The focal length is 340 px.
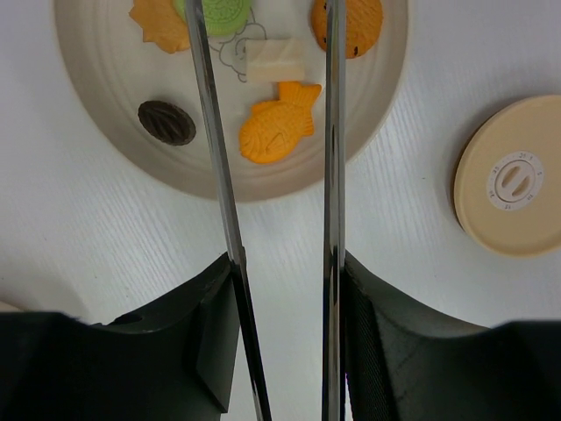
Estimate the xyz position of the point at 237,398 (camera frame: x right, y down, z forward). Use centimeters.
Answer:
(-4.0, 16.0, 29.0)

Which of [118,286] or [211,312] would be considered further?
[118,286]

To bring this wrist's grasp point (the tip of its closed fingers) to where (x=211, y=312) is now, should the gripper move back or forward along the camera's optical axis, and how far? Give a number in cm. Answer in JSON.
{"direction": "back", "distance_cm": 5.8}

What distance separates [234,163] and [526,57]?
0.207 meters

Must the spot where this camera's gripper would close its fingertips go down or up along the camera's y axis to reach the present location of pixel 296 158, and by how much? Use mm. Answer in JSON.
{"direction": "up", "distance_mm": 54}

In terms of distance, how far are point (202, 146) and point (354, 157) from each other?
0.323ft

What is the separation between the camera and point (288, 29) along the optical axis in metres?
0.208

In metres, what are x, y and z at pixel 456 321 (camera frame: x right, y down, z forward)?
(0.036, 0.023, 0.071)

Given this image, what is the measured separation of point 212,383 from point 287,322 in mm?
186

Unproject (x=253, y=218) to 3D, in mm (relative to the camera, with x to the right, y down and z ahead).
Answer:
(-22, 6, 246)

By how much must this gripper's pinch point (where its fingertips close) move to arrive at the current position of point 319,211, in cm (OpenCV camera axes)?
(2.4, -1.9, 9.8)

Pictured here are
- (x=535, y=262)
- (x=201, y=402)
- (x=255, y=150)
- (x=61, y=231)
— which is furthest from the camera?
(x=535, y=262)

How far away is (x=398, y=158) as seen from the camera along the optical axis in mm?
240

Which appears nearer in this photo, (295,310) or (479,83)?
(479,83)

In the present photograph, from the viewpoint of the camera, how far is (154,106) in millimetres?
204

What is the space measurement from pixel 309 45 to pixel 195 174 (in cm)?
10.9

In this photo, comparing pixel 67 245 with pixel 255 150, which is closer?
pixel 255 150

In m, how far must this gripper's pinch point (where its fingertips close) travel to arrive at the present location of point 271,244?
0.104

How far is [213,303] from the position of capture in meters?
0.093

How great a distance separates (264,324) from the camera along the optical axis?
271 millimetres

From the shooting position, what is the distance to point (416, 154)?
0.788ft

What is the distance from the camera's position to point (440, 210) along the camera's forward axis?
25.3cm

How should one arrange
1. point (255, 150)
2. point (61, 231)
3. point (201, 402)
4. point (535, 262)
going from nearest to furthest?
point (201, 402) < point (255, 150) < point (61, 231) < point (535, 262)

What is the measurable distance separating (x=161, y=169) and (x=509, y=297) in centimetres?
28.7

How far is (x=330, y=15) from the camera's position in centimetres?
20.4

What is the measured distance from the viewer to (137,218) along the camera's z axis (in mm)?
241

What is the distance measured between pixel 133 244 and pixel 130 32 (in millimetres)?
138
